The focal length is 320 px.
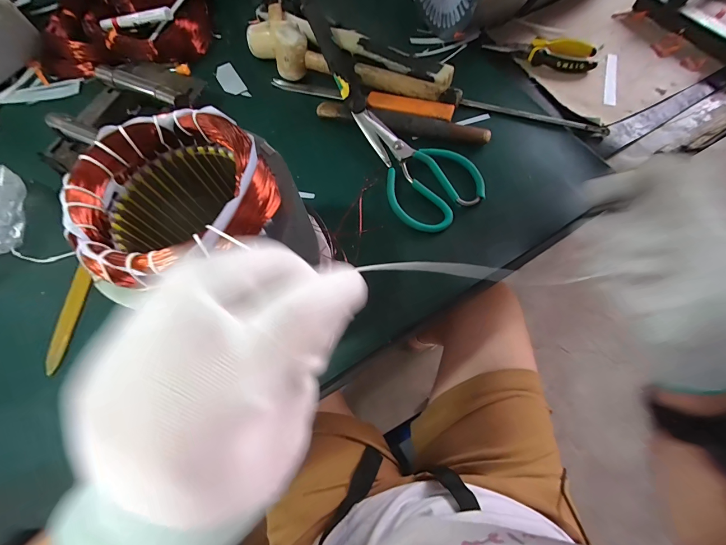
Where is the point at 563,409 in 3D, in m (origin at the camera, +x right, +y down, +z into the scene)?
(0.632, 0.430, 1.006)

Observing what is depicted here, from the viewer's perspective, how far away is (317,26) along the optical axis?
0.44 metres

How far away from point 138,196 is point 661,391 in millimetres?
437

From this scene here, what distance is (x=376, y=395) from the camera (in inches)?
41.63

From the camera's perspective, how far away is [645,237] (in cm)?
22.8

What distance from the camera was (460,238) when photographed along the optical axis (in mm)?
375

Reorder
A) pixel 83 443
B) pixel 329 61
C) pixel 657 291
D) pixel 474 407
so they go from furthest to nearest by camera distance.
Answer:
pixel 474 407, pixel 329 61, pixel 657 291, pixel 83 443

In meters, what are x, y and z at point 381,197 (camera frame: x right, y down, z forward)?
(0.023, -0.091, 0.387)

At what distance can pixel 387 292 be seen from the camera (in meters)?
0.35

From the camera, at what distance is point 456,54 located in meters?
0.49

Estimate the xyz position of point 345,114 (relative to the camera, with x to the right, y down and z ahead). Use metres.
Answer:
(-0.024, -0.214, 0.431)

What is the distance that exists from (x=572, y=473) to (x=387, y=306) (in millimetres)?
1048

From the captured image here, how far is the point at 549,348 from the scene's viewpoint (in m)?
1.15

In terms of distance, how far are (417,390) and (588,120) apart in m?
0.83

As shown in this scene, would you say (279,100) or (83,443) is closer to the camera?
(83,443)

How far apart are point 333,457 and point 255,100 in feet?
1.78

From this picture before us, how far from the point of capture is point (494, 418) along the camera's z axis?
475mm

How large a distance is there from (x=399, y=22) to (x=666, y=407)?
2.339 feet

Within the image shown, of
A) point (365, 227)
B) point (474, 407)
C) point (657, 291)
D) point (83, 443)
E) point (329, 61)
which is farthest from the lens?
point (474, 407)

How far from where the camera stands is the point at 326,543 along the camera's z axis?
0.38 meters

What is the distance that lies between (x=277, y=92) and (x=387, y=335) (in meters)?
0.40

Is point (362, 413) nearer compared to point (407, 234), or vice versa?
point (407, 234)

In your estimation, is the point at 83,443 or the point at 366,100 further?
the point at 366,100
